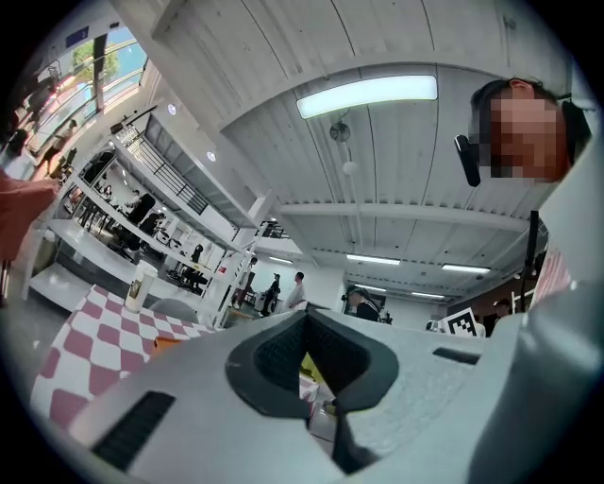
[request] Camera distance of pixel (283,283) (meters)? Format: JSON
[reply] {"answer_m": 5.370}
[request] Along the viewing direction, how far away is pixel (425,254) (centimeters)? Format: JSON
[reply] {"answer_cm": 289.2}
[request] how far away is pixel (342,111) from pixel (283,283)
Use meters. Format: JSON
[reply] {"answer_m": 5.287}
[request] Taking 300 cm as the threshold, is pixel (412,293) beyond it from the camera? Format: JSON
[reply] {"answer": true}
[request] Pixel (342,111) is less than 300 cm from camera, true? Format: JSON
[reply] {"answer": true}
